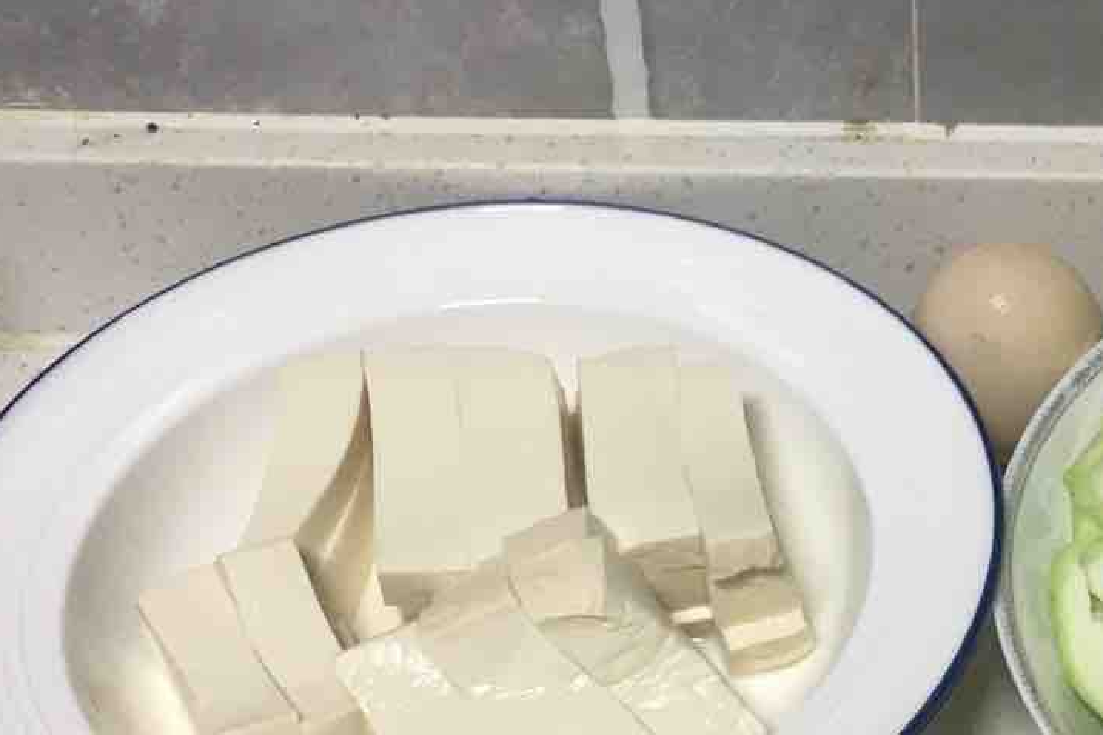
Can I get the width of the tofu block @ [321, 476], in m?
0.024 m

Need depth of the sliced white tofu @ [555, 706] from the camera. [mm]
598 mm

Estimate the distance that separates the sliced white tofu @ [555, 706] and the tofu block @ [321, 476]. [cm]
8.8 cm

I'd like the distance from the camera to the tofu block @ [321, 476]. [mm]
643 mm

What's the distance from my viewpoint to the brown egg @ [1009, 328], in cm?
66.2 cm

